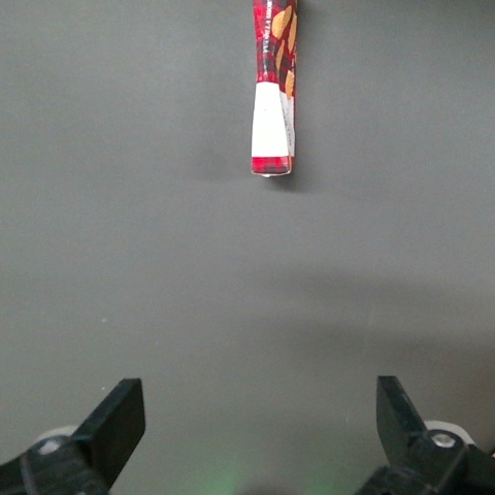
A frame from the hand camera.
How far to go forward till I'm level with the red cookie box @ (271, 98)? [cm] 27.3 cm
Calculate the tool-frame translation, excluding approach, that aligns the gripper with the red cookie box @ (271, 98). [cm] left 0.1 cm / up 16.6 cm
